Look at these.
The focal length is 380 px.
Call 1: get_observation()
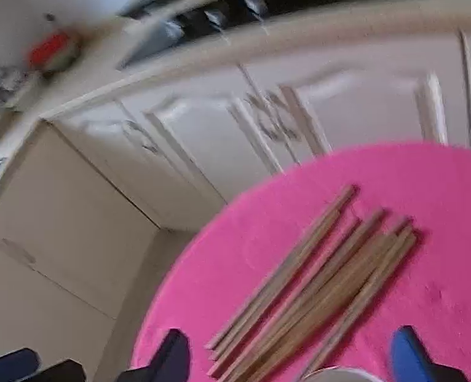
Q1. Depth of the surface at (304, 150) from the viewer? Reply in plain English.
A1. The camera is separated from the surface at (304, 150) by 33.5 inches.

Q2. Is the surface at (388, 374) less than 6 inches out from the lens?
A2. No

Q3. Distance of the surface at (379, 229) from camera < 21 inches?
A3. Yes

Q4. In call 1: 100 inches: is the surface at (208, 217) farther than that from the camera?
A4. No

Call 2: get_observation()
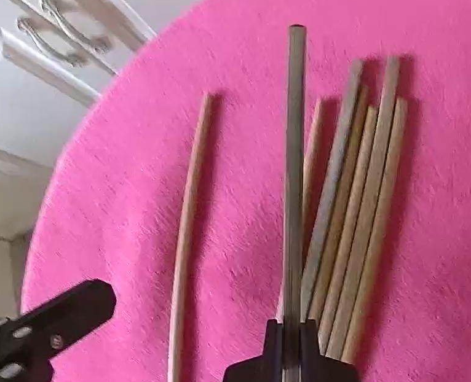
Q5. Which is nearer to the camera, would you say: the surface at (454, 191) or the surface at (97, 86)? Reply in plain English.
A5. Of the surface at (97, 86) and the surface at (454, 191), the one nearer the lens is the surface at (454, 191).

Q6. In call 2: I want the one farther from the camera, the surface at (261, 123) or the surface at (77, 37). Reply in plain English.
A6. Of the surface at (261, 123) and the surface at (77, 37), the one with the larger depth is the surface at (77, 37).

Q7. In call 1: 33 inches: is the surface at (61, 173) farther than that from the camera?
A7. Yes

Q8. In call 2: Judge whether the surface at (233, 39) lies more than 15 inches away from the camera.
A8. No

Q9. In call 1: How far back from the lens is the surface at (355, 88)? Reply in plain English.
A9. Relative to the camera, the surface at (355, 88) sits at a depth of 25.4 inches.

